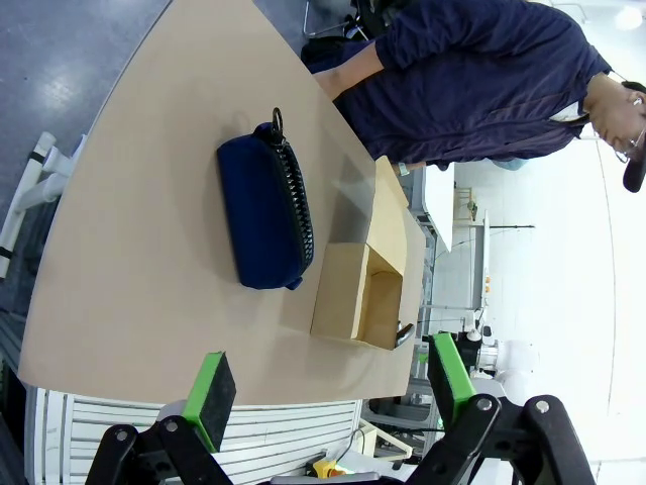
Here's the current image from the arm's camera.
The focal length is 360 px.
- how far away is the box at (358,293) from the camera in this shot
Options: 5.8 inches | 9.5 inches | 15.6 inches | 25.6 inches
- 25.6 inches
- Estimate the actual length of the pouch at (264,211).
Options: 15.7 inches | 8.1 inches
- 8.1 inches
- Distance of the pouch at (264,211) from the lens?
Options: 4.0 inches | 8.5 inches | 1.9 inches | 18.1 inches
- 18.1 inches
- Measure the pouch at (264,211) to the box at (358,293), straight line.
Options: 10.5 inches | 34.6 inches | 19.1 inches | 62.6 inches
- 10.5 inches
